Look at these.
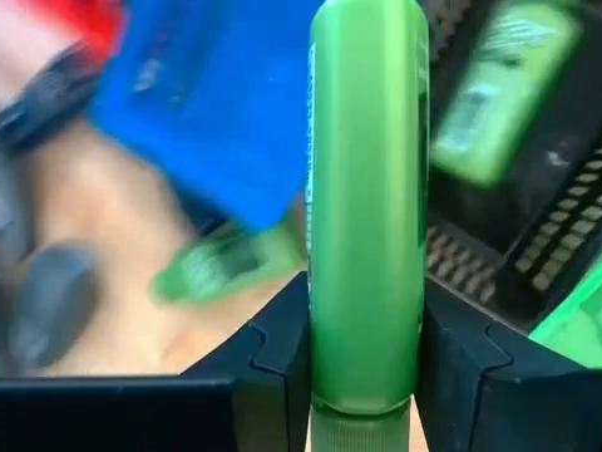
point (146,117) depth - 22 centimeters
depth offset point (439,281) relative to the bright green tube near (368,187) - 9 centimeters
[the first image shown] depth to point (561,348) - 20 centimeters
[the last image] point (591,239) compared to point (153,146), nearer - Point (591,239)
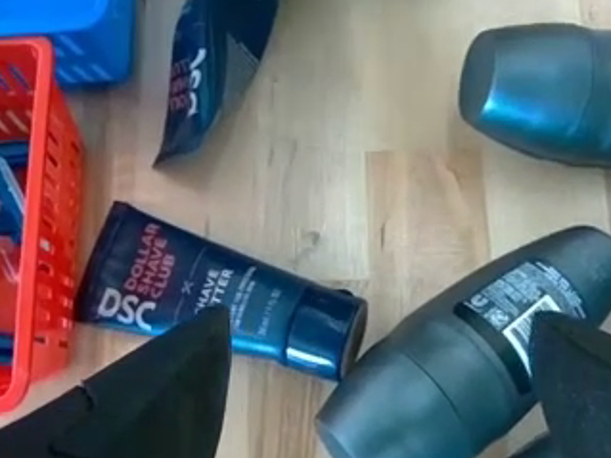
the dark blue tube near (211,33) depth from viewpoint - 21 centimeters
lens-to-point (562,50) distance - 19 centimeters
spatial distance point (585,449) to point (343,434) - 10 centimeters
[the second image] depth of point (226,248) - 22 centimeters
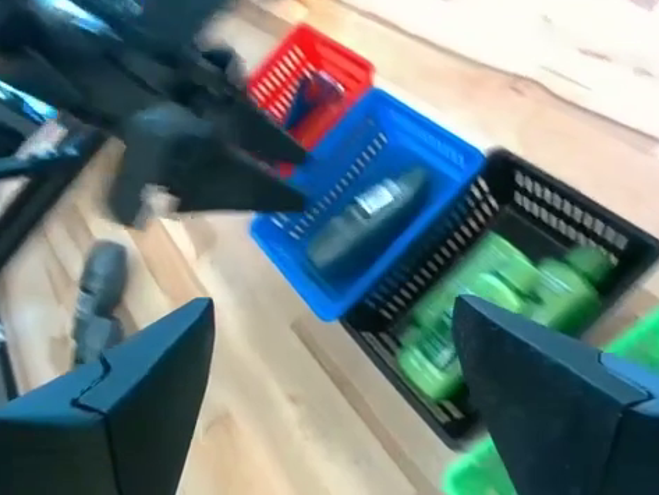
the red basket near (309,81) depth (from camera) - 43 centimeters
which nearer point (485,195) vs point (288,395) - Point (485,195)
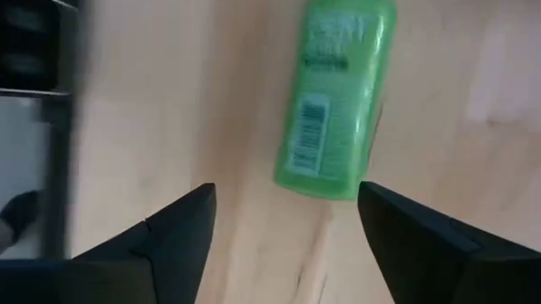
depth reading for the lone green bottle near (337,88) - 11 centimeters
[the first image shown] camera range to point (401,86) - 8 centimeters
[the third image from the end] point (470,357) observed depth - 17 centimeters
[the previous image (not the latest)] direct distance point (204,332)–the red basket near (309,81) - 38 centimeters
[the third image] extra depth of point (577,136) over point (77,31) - 11 centimeters
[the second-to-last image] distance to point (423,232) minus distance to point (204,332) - 21 centimeters
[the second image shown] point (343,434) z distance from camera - 17 centimeters
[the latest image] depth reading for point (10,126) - 15 centimeters
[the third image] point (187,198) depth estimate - 23 centimeters
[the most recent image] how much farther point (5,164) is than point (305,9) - 3 centimeters
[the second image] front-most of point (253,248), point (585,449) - Point (585,449)
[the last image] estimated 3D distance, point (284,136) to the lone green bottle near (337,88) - 3 centimeters
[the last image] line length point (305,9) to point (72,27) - 11 centimeters
